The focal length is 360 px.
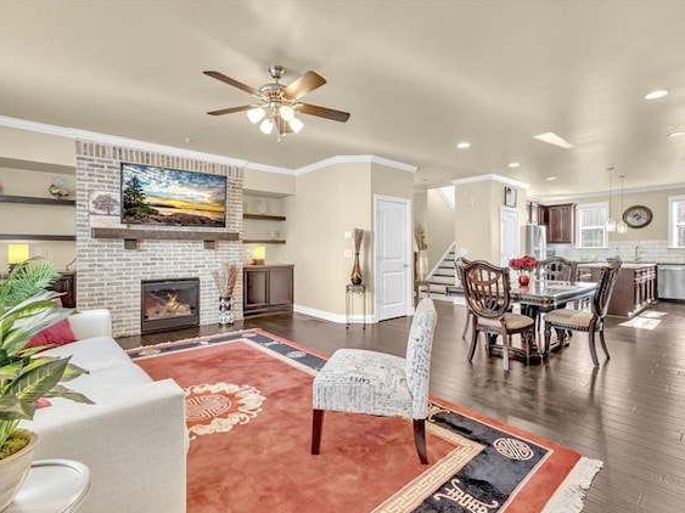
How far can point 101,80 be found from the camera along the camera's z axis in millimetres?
3383

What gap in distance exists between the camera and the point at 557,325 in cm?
385

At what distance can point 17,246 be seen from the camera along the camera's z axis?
4.56 meters

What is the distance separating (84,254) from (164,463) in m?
4.54

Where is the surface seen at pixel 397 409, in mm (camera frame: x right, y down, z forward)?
(311, 859, 2041)

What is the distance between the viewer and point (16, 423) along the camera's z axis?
38.3 inches

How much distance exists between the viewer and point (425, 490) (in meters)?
1.82

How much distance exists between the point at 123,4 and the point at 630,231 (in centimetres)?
1097

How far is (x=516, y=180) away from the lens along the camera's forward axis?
7.74 meters

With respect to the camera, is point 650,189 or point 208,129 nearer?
point 208,129

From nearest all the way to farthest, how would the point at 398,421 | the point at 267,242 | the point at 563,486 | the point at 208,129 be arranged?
the point at 563,486, the point at 398,421, the point at 208,129, the point at 267,242

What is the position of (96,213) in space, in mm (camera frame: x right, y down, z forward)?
(-3307, -582, 5046)

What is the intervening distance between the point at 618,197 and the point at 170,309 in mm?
10613

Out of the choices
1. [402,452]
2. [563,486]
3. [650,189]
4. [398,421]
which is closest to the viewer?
[563,486]

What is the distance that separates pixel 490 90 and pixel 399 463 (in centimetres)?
330

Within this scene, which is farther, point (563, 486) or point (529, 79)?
point (529, 79)

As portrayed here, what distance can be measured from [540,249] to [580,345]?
455 cm

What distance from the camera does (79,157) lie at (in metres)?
4.90

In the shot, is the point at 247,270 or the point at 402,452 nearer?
the point at 402,452

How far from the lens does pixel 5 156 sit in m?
4.45

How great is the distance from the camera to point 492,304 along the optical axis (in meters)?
3.68

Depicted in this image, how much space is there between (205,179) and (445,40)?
4405 millimetres

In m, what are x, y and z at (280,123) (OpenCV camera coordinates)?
(-0.55, -1.20, 3.31)
